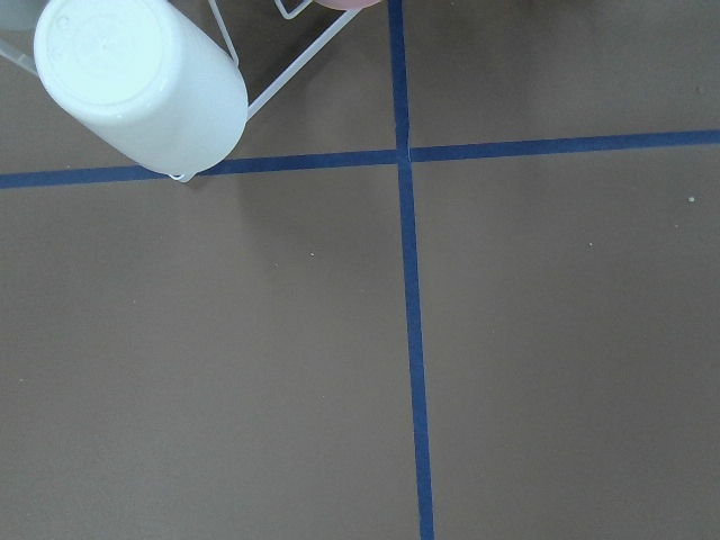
The surface at (273, 471) is at a depth of 37 centimetres.
The surface at (672, 507) sits 37 centimetres from the camera.
From where the picture was taken, the surface at (408, 521) is about 37 centimetres away.
In this image, the depth of the surface at (622, 277) is roughly 36 centimetres.
